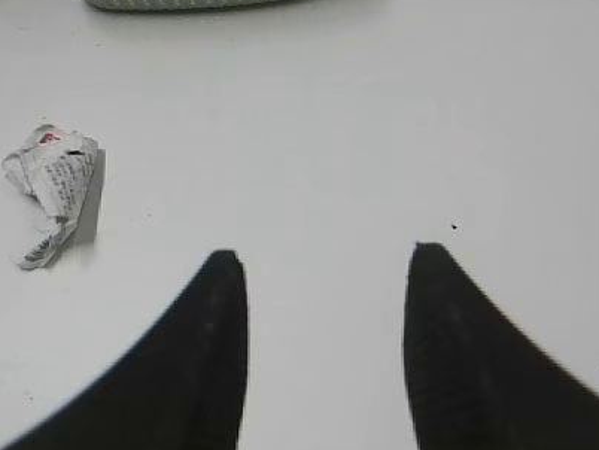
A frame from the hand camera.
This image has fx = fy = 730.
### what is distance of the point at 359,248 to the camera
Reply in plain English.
The point at 359,248 sits about 14.9 in away.

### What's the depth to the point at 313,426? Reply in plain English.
Estimated at 13.1 in.

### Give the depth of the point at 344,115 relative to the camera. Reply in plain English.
Approximately 16.8 in.

